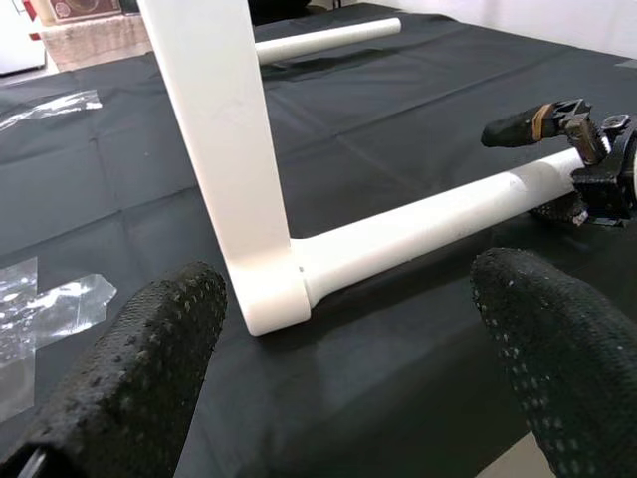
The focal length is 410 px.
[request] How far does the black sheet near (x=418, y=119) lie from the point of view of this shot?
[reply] ~0.448 m
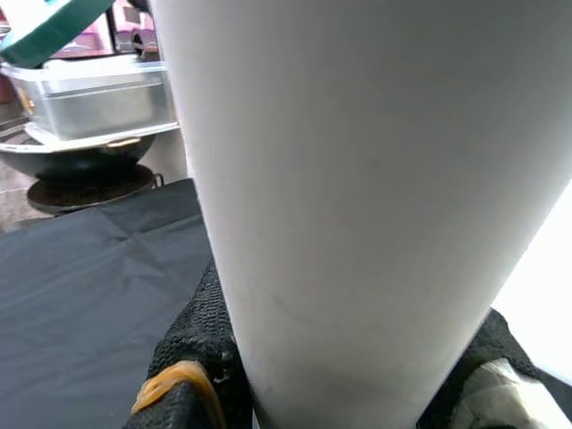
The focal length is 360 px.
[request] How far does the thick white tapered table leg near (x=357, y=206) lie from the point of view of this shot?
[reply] ~0.051 m
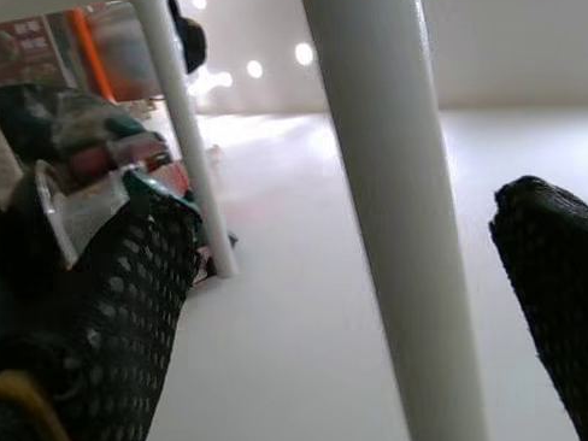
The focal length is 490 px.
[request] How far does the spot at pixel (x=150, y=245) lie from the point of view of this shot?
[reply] ~0.079 m
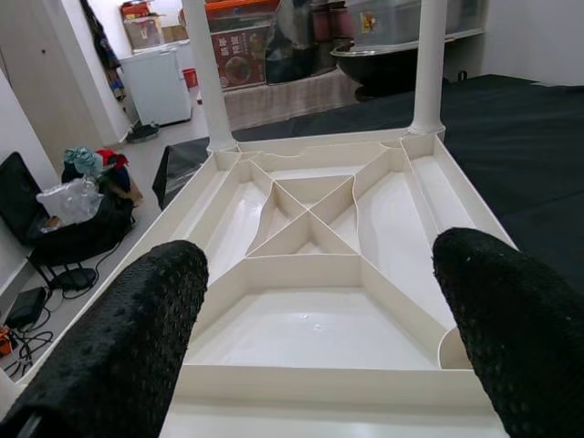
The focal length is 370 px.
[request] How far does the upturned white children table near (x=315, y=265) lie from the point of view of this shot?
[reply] ~0.309 m
